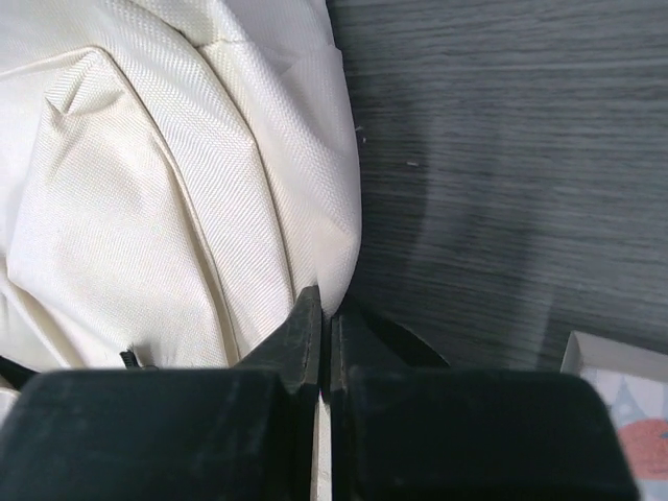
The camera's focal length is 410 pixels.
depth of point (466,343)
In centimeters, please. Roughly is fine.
14 cm
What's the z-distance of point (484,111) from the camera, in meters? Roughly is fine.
0.13 m
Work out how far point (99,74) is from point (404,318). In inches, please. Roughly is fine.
6 in
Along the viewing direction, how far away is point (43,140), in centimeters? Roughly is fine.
16 cm
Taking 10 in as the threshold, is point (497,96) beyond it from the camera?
No
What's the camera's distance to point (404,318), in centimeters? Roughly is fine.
15 cm
